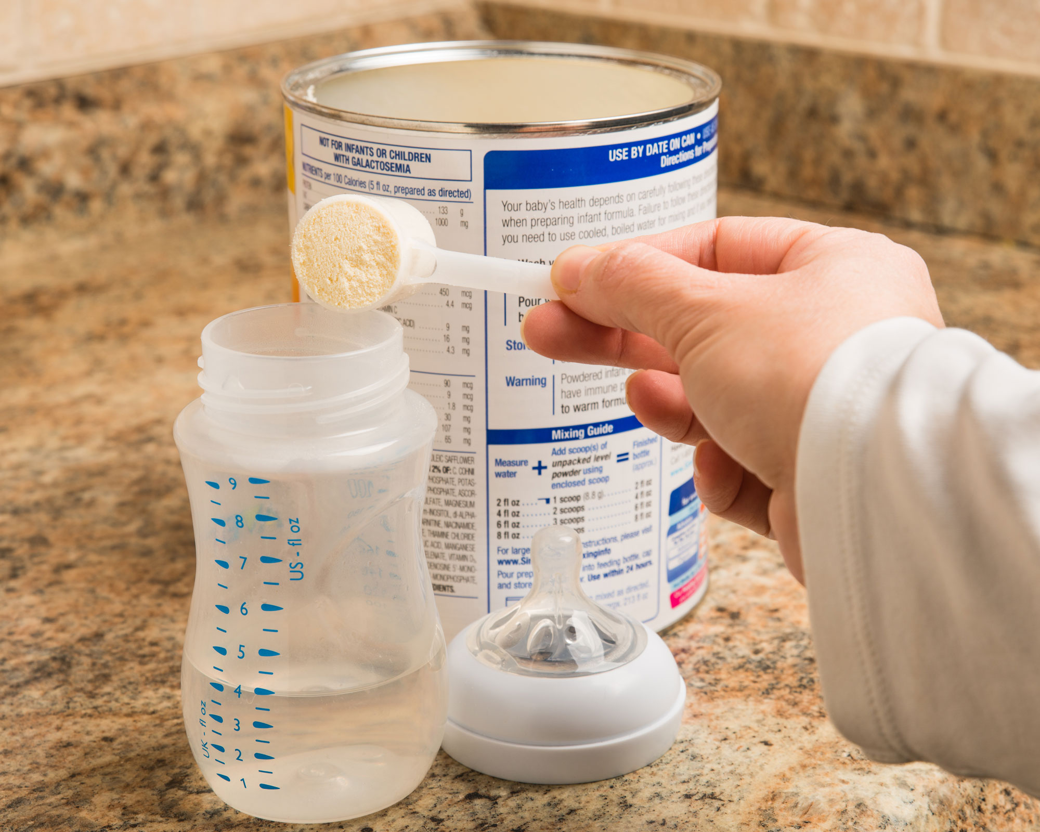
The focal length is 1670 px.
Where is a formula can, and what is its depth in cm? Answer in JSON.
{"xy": [469, 344], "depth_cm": 47.1}
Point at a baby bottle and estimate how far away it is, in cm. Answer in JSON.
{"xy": [311, 566], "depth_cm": 43.9}
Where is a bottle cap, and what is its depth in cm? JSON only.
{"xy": [559, 682], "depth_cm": 45.3}
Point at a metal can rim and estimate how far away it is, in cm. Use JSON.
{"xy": [497, 50], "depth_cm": 56.3}
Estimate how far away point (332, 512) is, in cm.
43.8
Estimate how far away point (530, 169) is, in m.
0.455
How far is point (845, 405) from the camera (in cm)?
37.8
